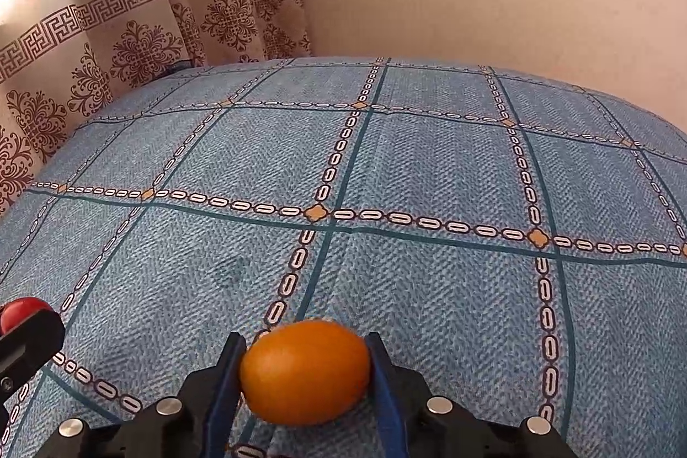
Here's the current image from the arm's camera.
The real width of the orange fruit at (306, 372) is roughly 0.040 metres.
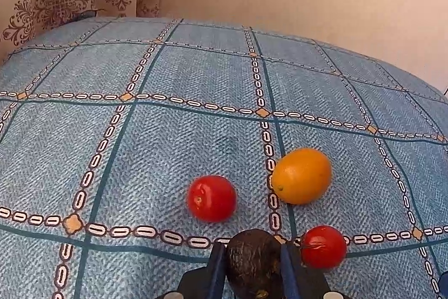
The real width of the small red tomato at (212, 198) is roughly 0.029 metres.
